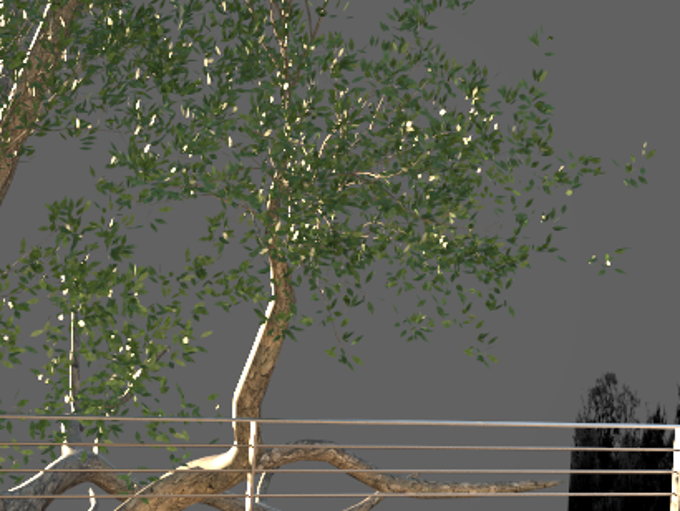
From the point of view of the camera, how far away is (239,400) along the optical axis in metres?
10.3

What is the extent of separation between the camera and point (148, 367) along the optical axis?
26.7 feet

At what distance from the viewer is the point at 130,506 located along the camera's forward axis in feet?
37.5

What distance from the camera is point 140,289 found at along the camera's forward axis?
7.64 meters

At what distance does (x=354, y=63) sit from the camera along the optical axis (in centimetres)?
797

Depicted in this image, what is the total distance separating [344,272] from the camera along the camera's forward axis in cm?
714

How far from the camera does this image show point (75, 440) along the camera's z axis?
14.3 metres
